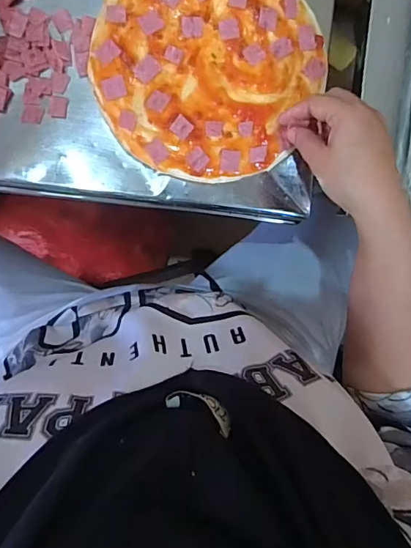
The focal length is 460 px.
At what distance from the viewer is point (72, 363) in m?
0.306

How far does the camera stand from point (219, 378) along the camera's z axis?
0.920ft

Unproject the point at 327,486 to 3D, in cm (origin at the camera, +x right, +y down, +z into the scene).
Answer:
(5.9, 10.2, 22.4)

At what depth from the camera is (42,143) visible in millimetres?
403

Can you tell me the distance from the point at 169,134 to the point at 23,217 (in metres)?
0.637

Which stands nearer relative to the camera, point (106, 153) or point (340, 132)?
point (340, 132)

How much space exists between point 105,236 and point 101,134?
23.98 inches

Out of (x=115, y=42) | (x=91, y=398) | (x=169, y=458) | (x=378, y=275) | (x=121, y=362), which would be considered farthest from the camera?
(x=115, y=42)

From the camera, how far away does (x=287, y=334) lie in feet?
1.833

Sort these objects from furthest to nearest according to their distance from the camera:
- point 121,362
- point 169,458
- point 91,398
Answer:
point 121,362, point 91,398, point 169,458

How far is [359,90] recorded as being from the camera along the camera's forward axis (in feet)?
1.303

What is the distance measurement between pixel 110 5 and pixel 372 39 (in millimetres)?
263

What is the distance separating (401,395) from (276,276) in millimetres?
276

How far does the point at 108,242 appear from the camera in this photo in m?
1.016

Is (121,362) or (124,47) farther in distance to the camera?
(124,47)

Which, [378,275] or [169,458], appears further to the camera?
[378,275]

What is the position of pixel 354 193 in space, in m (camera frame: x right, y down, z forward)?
(0.110, -0.060, 0.331)

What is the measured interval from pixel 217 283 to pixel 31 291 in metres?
0.230

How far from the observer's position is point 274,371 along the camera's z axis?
29.9 cm

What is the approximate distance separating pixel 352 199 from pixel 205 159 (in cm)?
12.9

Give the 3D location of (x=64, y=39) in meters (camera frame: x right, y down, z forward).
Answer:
(-0.123, -0.205, 0.397)

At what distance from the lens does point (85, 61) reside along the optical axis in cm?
39.7

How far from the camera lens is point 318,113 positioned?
349 millimetres
